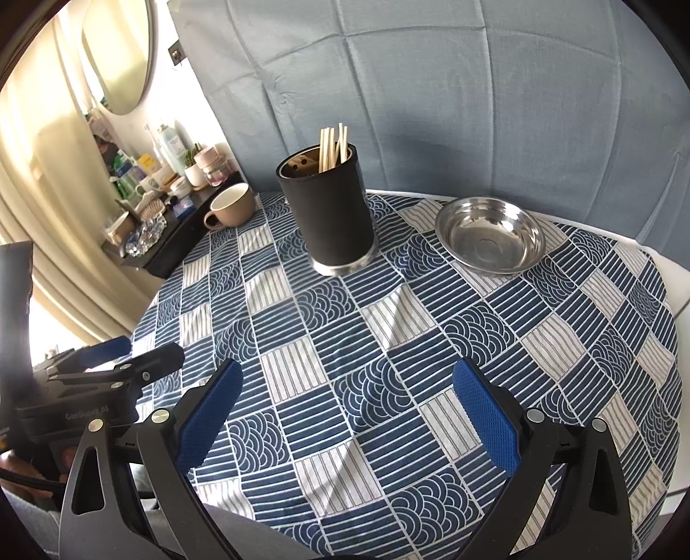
<question>What's the length of the vector from the blue-and-white patchwork tablecloth near (x=388, y=345) to the spot at (x=215, y=336)? [mm] No need to be exact.</question>
<answer>264 mm.</answer>
<question>I want to know how far the creased blue-grey backdrop near (x=431, y=95) is from the camera. [mm] No need to be exact.</question>
<answer>300 mm.</answer>
<question>How far is the creased blue-grey backdrop near (x=431, y=95) located from the spot at (x=192, y=243)? [mm] No need to be exact.</question>
<answer>575 mm.</answer>
<question>Please tell me the depth of the spot at (x=254, y=212) as seen from the camera. [mm] No need to be exact.</question>
<answer>564 mm.</answer>
<question>Does the gap between the lens and the spot at (x=192, y=243) exceed 1400 mm? Answer yes or no.</question>
<answer>No.</answer>
<question>how much further is the spot at (x=211, y=242) than the spot at (x=431, y=448) from the cam
[mm] No need to be exact.</question>
<answer>328 mm.</answer>
<question>Ranking the blue-and-white patchwork tablecloth near (x=388, y=345) and the spot at (x=215, y=336) by distance from the camera, which comes out farther?</question>
<answer>The spot at (x=215, y=336).</answer>
